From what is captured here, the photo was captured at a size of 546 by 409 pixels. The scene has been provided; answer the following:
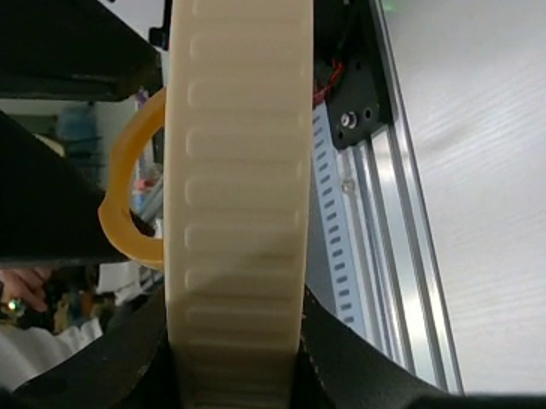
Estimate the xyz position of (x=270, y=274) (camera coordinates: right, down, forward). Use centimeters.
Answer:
(0.0, 1.0, 8.4)

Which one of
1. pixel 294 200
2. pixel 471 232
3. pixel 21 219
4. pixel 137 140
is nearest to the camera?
pixel 294 200

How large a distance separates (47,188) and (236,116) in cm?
11.1

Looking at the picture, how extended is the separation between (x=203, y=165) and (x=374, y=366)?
0.038 meters

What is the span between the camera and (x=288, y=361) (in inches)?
3.60

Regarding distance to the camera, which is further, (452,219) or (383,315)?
(383,315)

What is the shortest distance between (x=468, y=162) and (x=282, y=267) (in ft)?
0.978

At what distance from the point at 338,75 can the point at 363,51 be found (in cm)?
3.5

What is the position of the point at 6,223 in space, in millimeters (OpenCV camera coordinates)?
(-75, 6, 163)

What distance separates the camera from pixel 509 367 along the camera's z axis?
333 millimetres

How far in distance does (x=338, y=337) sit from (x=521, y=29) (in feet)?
0.902

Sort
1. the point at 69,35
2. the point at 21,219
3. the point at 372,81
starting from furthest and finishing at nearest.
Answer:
the point at 372,81
the point at 21,219
the point at 69,35

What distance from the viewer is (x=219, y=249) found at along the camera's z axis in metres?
0.083

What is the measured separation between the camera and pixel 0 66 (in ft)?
0.325

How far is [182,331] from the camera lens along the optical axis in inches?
3.47

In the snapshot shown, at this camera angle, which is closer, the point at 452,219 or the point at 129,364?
the point at 129,364

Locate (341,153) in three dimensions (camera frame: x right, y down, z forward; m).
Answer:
(0.055, -0.042, 0.483)

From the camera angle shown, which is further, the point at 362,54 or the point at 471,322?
the point at 362,54

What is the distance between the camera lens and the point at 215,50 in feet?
0.263

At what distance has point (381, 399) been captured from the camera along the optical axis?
0.066 metres

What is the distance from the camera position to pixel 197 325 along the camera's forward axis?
0.287 ft

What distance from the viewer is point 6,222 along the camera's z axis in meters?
0.163
